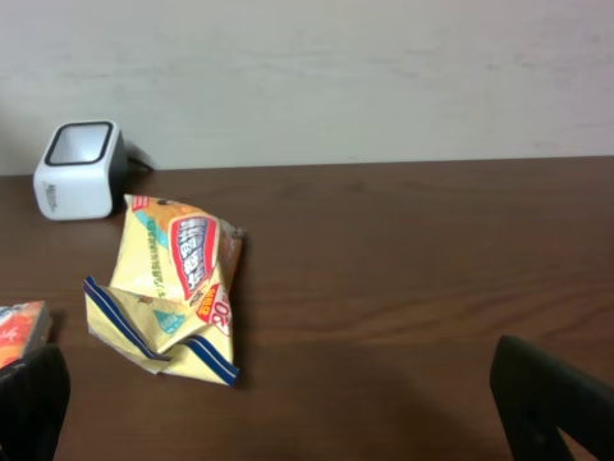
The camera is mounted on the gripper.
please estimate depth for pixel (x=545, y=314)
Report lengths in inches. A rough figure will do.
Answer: 14
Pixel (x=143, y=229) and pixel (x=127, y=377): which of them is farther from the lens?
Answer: pixel (x=143, y=229)
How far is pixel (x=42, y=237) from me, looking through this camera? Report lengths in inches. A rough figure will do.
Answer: 18
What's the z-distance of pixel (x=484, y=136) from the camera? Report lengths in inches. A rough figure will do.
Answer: 24
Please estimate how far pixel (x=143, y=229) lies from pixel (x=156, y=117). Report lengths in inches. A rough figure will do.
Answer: 11
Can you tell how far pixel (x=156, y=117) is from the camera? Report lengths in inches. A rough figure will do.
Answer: 22
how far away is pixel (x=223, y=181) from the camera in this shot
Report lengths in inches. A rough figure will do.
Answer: 22
